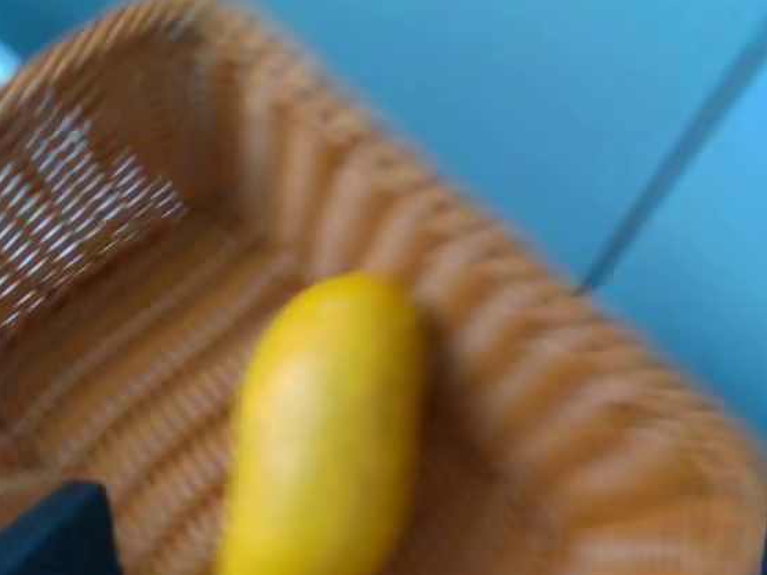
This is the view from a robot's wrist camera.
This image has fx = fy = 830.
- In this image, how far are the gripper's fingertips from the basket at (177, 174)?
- Approx. 0.27 m
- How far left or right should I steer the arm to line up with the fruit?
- 0.03 m to the left
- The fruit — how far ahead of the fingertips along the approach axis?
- Approx. 0.14 m
